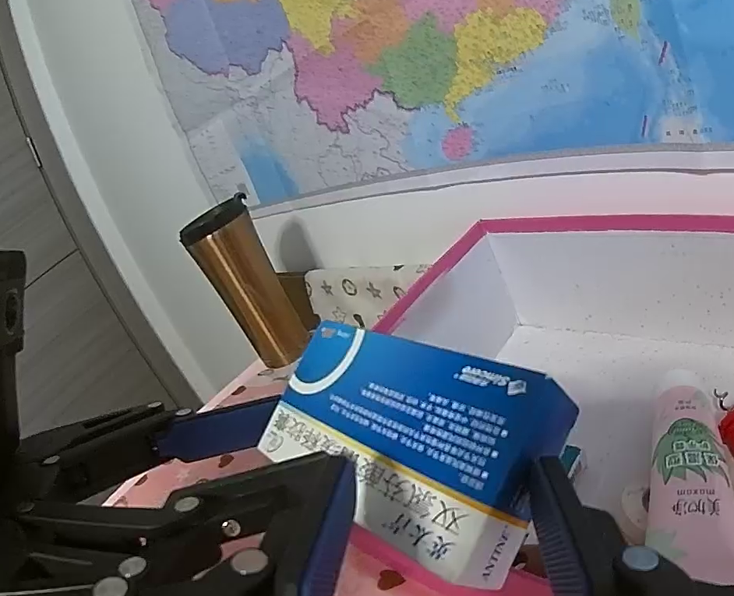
Work out how far the point at 313,489 is from the point at 270,356. I need it in cm.
47.6 cm
Looking at this photo, what's the depth of the point at 313,489? I need it in cm.
10.0 cm
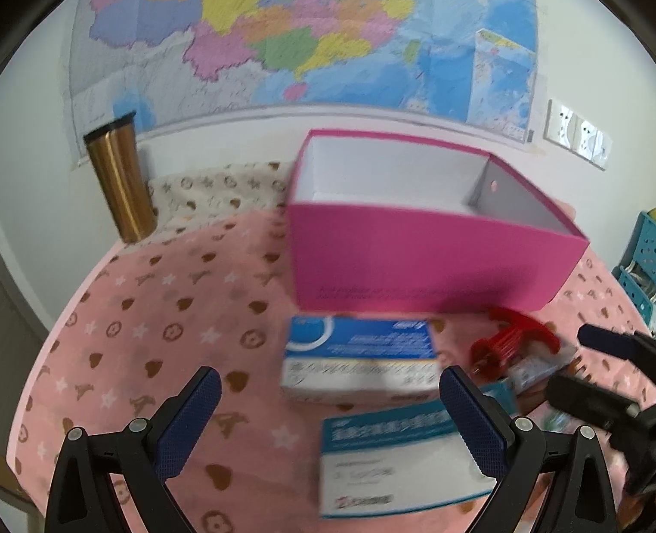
Work out how far the point at 460,392 is from the point at 322,436. I need it in cm.
9.1 cm
Looking at this photo, what's the depth of the point at 168,137? I need it in cm.
36.6 cm
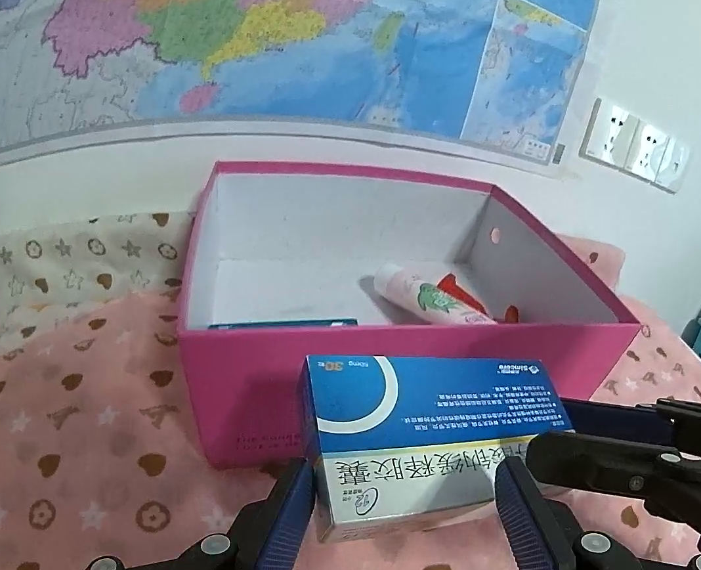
Work out how far the point at 270,180 is from the point at 627,488. I need it in cm.
36.0 cm
Looking at this photo, what's the depth of the point at 270,180? I need it in cm.
37.0 cm
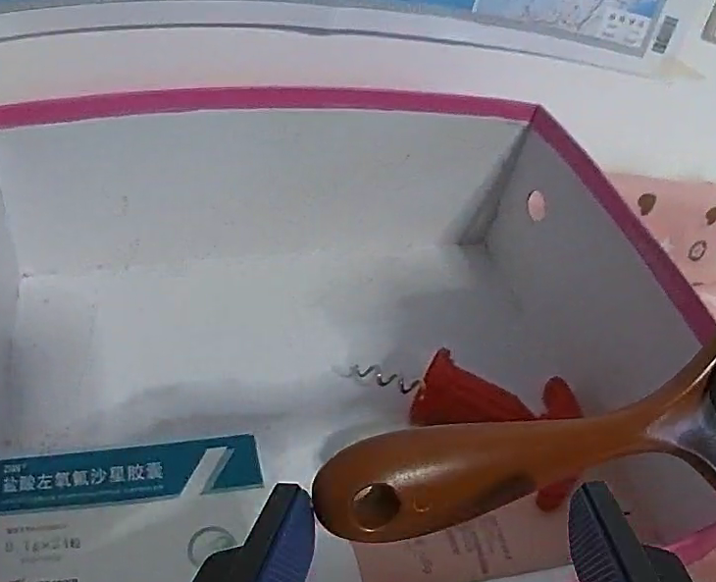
Work out how far the point at 648,385 is from the point at 483,552. I need it in cm.
10.8 cm
Looking at this photo, what's the depth of the point at 125,187? I need it in cm.
28.6 cm
